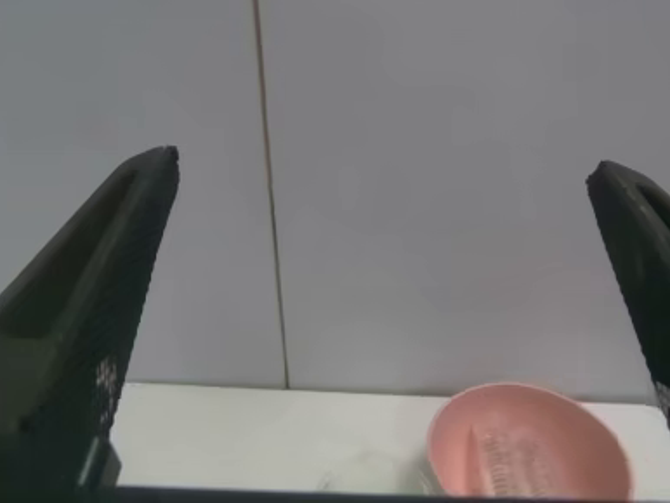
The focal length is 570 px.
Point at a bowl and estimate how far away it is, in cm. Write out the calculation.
Pixel: (523, 443)
Endpoints: (427, 438), (618, 443)
Apparent size = sqrt((618 - 427)**2 + (443 - 438)**2) = 191 px
Real size ~ 14.9 cm
Depth = focal length * real size / apparent size = 570 * 14.9 / 191 = 44.5 cm
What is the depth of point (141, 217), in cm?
10.1
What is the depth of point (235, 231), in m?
0.53
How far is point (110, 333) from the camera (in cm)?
8.7
